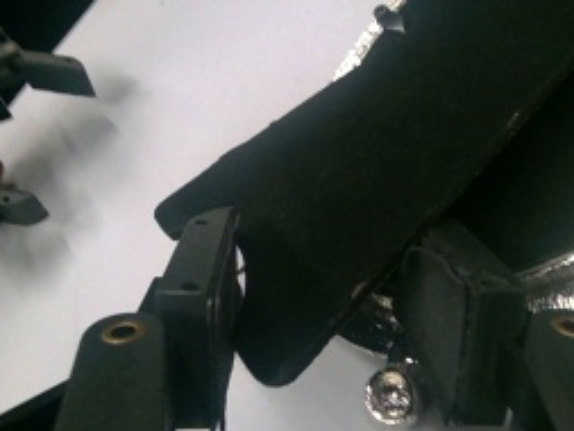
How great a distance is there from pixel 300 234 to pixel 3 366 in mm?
202

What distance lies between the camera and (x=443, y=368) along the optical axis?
0.243ft

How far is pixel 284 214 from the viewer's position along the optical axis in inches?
4.35

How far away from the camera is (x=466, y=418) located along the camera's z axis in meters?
0.071

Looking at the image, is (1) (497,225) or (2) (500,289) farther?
(1) (497,225)

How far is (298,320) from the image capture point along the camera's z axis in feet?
0.292

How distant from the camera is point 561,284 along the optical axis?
0.085 meters

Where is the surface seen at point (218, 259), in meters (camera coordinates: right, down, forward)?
(-0.011, 0.007, 0.079)

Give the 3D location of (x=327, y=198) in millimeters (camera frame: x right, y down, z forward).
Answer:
(9, -4, 104)

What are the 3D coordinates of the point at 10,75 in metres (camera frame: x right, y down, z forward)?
(-0.155, -0.078, 0.272)

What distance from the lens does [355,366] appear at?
12.4 centimetres

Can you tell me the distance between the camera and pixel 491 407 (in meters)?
0.070

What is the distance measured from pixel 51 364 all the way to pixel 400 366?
0.162 m

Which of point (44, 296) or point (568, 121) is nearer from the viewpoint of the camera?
point (568, 121)

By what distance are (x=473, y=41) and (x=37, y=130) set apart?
34.3 cm

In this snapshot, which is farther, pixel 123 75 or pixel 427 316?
pixel 123 75

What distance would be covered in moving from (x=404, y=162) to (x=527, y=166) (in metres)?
0.025

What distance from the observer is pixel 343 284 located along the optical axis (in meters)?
0.089

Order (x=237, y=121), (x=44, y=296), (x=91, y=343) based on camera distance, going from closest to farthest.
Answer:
(x=91, y=343)
(x=237, y=121)
(x=44, y=296)

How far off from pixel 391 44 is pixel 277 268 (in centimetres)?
8.0

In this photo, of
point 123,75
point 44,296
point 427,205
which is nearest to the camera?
point 427,205

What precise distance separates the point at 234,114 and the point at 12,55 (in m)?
0.147

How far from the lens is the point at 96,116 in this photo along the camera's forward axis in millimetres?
312
